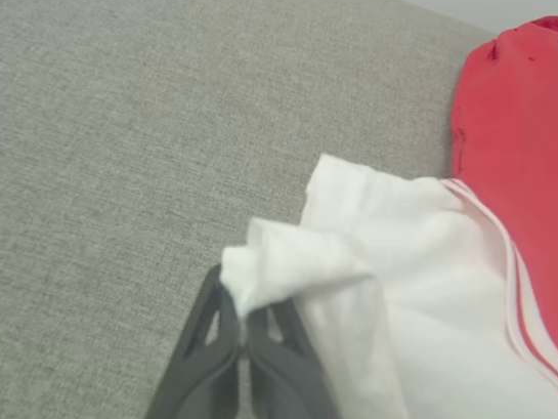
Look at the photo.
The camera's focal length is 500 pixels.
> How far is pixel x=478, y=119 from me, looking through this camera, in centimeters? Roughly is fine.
That's 27 cm.
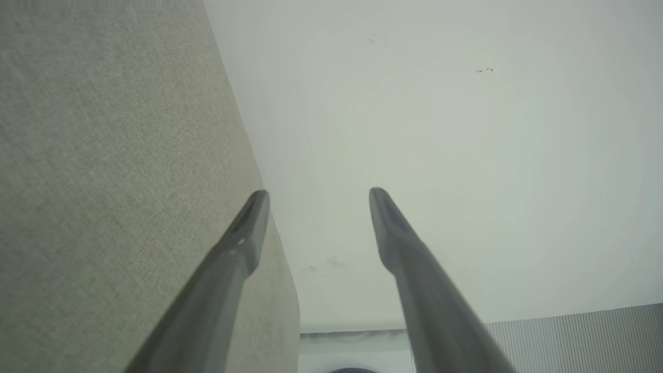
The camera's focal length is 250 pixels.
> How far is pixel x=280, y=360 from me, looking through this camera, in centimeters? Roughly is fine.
That's 47 cm.
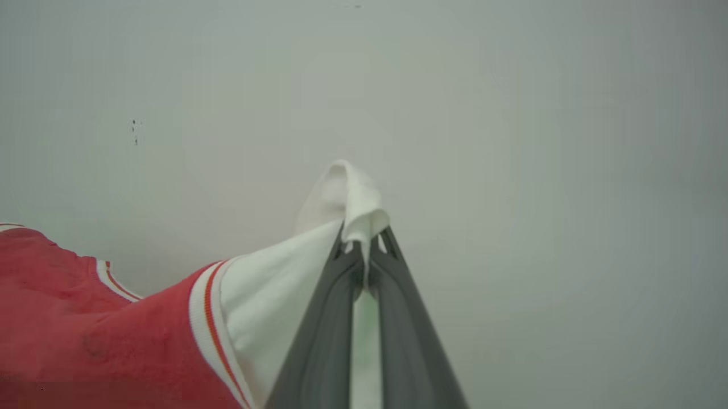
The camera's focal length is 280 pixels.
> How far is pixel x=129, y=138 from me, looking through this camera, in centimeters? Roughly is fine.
That's 37 cm.
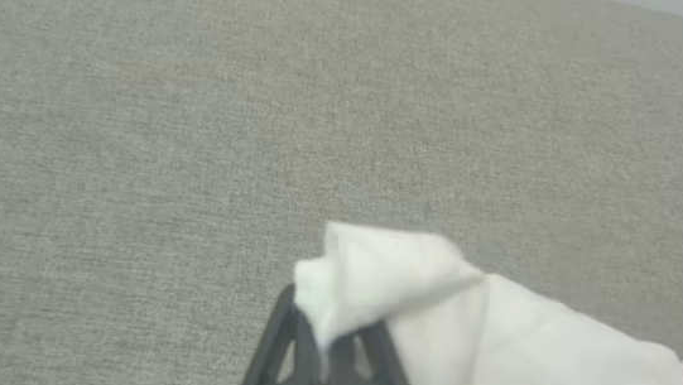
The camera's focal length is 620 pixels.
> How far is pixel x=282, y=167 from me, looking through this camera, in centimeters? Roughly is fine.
That's 23 cm.
